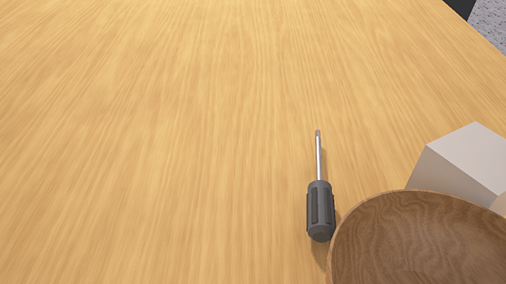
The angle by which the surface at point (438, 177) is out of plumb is 0°.
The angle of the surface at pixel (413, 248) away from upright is 52°.
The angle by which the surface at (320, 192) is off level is 7°.
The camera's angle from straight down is 49°.
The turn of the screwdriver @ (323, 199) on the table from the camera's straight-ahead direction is 4°.
